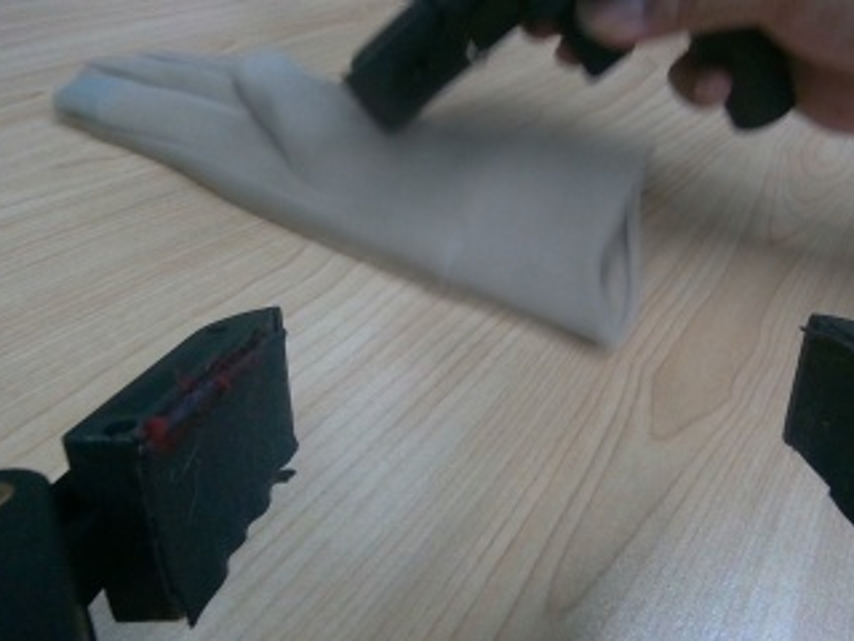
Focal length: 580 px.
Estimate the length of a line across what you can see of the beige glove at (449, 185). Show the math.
Actual size ≈ 23.6 cm
Opposite edges: (111, 59), (639, 256)
Apparent size = √((639 - 111)² + (256 - 59)²) = 564 px
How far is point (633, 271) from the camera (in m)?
0.217
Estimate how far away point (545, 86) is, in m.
0.324
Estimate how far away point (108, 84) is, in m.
0.234
